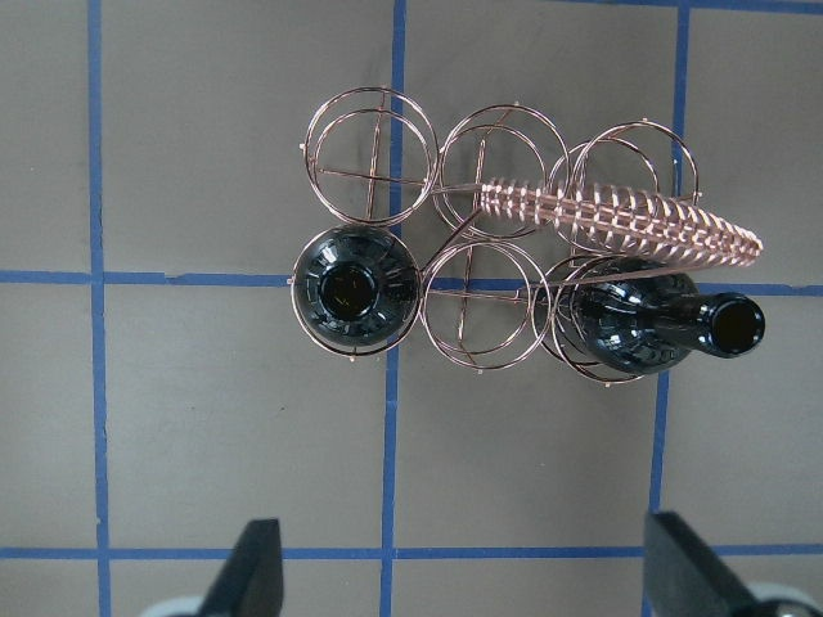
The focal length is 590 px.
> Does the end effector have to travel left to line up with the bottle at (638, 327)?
Nope.
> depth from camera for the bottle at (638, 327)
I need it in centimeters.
33
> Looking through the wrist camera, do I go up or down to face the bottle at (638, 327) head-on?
up
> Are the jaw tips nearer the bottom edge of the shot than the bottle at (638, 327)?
Yep.
